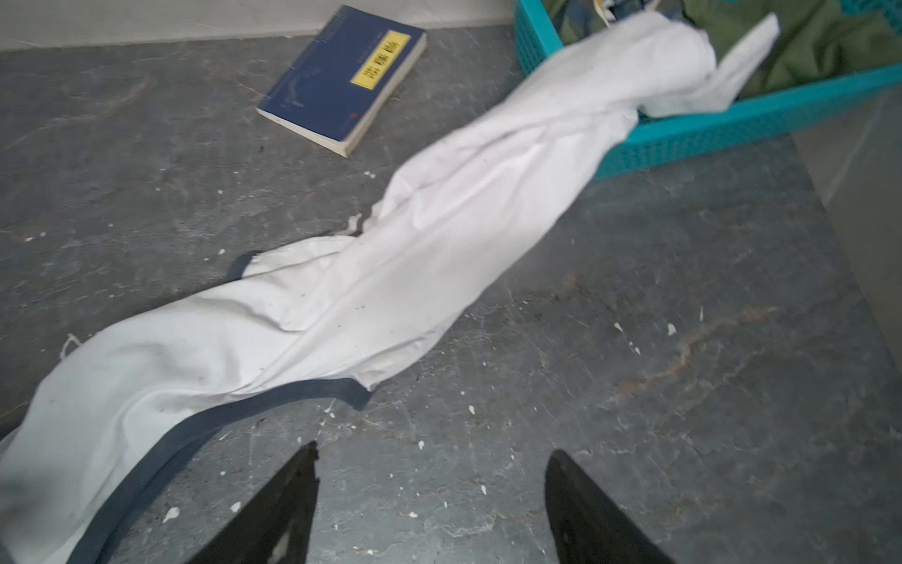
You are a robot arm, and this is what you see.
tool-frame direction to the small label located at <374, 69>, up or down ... up
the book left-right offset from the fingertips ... 0.12 metres left
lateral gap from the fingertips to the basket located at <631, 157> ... 0.19 metres right
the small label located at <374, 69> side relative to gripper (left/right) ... left
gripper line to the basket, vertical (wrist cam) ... 0.05 metres up
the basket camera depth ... 0.29 metres
